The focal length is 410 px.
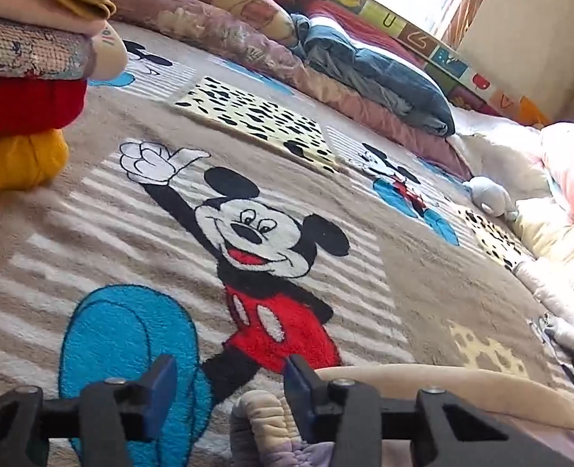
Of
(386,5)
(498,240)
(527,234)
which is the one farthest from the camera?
(386,5)

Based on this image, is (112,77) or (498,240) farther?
(498,240)

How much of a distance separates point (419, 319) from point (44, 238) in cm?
32.9

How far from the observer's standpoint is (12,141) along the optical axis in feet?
0.755

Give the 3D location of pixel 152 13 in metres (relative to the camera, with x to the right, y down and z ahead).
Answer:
(-0.357, -0.636, 0.997)

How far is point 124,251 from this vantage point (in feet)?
0.829

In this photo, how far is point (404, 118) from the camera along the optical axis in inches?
48.58

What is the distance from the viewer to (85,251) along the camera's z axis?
0.235m

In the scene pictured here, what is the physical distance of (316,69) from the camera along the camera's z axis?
1.139 m

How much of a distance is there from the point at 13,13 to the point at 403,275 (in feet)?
1.379

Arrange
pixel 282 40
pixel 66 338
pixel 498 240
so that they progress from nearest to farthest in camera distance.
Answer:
pixel 66 338, pixel 498 240, pixel 282 40

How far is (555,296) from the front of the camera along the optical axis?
0.660 m

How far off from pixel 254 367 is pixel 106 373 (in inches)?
3.39

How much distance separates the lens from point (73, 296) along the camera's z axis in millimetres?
202

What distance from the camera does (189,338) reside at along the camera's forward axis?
8.71 inches

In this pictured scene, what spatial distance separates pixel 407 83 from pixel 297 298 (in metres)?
1.109

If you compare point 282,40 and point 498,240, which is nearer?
point 498,240

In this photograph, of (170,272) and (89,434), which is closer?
(89,434)

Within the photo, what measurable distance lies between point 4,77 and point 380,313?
337 mm

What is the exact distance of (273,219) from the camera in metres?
0.390

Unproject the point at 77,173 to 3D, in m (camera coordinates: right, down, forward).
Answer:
(-0.171, -0.053, 0.303)

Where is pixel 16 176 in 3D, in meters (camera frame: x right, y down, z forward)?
(-0.188, -0.044, 0.241)

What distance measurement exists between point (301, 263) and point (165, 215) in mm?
119
